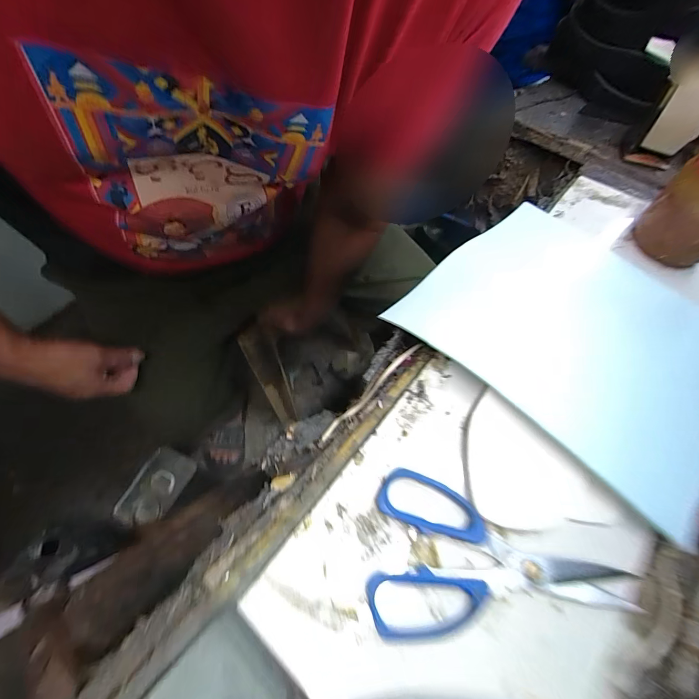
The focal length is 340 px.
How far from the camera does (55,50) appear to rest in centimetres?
16.8

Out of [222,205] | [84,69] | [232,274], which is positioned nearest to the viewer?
[84,69]

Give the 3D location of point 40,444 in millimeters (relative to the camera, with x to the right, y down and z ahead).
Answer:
(-923, 283, 1018)

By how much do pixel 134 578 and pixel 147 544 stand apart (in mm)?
61

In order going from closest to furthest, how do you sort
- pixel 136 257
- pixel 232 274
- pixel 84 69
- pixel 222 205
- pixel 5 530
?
pixel 84 69, pixel 222 205, pixel 136 257, pixel 232 274, pixel 5 530

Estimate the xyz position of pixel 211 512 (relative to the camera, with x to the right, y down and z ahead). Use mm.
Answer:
(-279, 328, 686)

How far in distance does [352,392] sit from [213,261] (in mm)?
723

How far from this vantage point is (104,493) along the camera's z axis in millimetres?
907

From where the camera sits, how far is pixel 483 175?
61.1 centimetres

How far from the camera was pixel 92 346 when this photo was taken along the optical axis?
40.5cm

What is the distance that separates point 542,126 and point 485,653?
669mm

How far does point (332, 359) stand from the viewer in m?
1.117

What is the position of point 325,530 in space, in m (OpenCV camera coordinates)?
(-0.018, 0.131, 0.248)

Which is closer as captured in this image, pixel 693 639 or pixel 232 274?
pixel 693 639

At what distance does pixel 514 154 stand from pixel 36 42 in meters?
0.619

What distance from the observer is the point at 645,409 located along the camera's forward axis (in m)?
0.405

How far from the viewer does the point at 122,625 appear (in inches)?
18.17

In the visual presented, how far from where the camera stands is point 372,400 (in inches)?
12.53

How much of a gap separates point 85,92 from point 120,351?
1.077 feet

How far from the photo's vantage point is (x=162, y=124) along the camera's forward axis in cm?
21.7

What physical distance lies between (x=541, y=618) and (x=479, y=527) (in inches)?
2.38

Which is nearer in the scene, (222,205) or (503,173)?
(222,205)

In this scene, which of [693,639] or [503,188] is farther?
[503,188]
